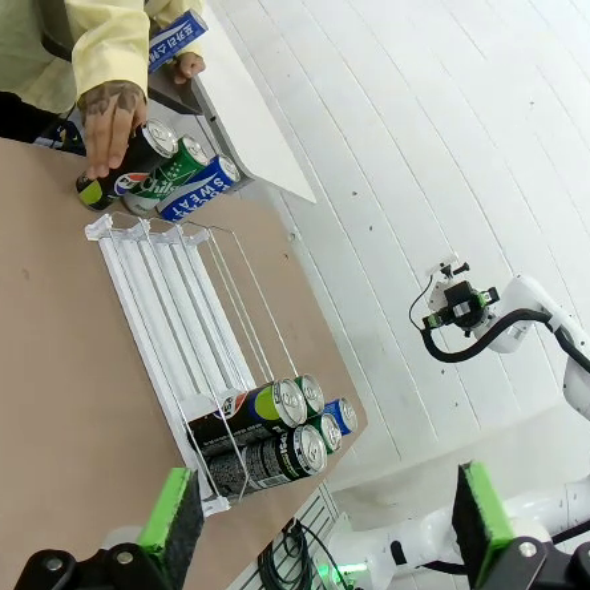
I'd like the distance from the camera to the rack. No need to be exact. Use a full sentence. The z-distance from the camera to the rack is 0.64 m.
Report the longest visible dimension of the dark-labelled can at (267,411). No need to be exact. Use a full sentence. The physical length of the dark-labelled can at (267,411) comes to roughly 0.13 m.
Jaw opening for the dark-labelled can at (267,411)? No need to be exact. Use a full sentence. The width across the dark-labelled can at (267,411) works out to 0.05 m.
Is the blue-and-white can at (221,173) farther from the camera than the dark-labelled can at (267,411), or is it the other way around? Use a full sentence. Comparing the dark-labelled can at (267,411) and the blue-and-white can at (221,173), the more distant object is the blue-and-white can.
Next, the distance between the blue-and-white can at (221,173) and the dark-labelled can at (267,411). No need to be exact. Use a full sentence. The blue-and-white can at (221,173) and the dark-labelled can at (267,411) are 0.36 m apart.
